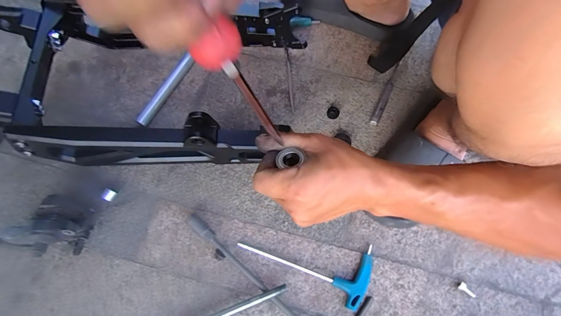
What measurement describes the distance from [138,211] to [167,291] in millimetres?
128

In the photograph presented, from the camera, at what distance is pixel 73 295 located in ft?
1.388

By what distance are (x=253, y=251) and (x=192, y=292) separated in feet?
0.338

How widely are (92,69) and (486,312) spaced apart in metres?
0.745

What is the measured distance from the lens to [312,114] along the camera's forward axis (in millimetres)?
518

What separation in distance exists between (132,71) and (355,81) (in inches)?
16.04

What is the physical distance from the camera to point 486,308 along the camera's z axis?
1.378ft

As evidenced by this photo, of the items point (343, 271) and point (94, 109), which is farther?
point (94, 109)

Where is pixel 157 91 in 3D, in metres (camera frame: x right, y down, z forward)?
(-0.213, -0.115, 0.511)

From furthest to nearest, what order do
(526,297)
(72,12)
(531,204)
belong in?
(72,12) > (526,297) > (531,204)

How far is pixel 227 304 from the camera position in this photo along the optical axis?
0.421 metres

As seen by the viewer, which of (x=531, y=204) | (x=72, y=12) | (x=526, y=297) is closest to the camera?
(x=531, y=204)

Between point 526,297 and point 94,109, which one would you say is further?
point 94,109

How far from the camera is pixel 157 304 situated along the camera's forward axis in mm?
420

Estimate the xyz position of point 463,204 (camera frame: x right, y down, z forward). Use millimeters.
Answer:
(149, 38, 240)

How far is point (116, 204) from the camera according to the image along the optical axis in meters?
0.462

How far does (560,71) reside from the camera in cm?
11.7

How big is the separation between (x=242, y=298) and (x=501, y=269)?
38.6cm

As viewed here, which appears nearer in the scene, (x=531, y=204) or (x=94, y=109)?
(x=531, y=204)

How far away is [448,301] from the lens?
42.4 centimetres

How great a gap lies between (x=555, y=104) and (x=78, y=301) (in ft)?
1.805

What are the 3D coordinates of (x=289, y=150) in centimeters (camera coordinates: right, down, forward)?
(0.8, -0.7, 26.2)

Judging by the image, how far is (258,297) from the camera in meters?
0.408
